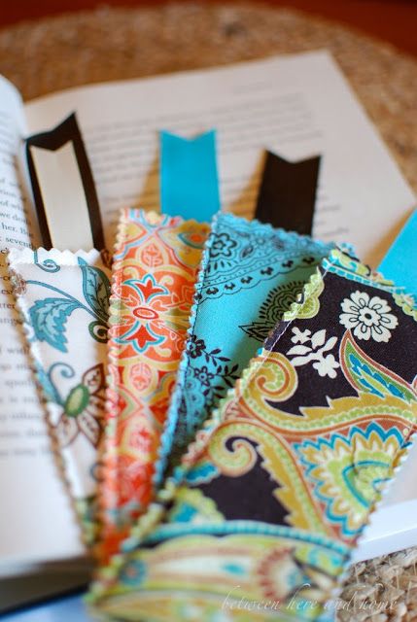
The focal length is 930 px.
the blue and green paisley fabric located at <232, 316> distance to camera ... 11.7 inches
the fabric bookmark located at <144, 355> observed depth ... 11.3 inches
